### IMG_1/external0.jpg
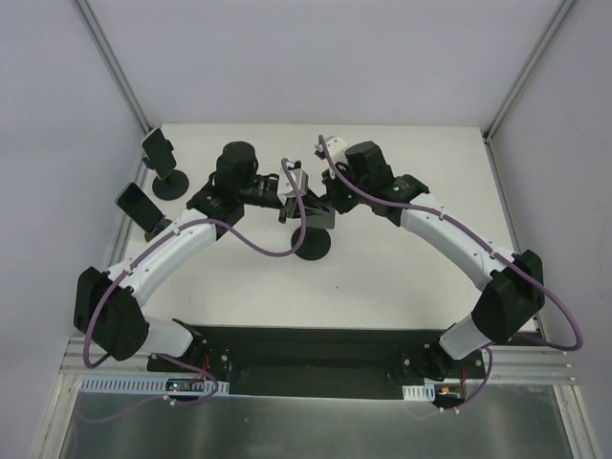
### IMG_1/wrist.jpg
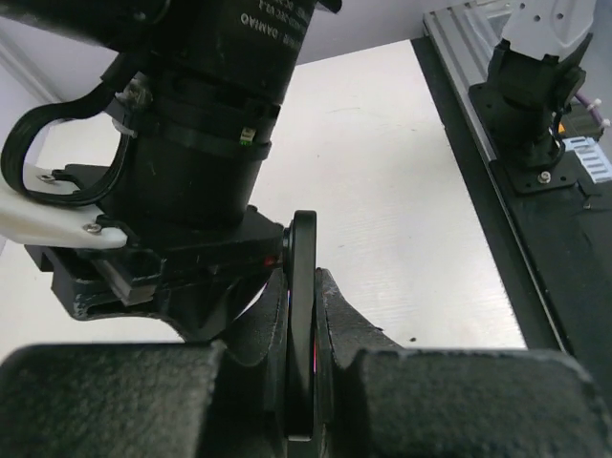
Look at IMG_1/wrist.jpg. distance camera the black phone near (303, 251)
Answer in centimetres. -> 11.7 cm
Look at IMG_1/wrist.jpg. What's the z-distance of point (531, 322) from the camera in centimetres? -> 38.2 cm
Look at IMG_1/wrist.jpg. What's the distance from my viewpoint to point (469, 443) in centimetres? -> 2.9 cm
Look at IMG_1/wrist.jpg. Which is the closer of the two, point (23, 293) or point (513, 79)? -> Point (513, 79)
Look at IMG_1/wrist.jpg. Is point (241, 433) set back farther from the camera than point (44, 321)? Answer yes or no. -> No
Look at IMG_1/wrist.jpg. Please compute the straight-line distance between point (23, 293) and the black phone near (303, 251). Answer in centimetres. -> 57.8 cm
